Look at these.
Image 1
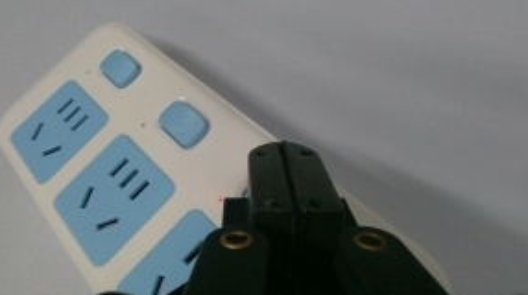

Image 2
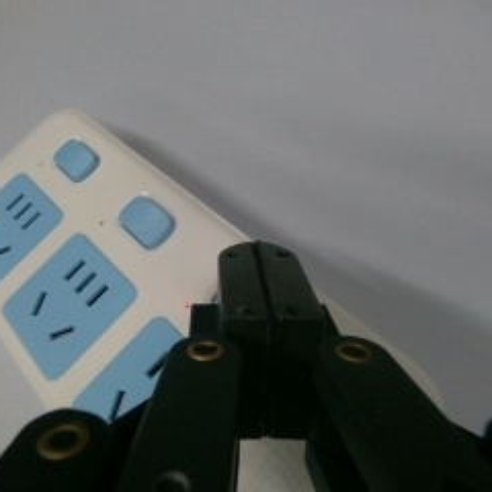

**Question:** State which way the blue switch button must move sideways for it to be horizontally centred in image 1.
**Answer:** Right.

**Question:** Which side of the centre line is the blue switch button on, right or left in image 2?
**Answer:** Left.

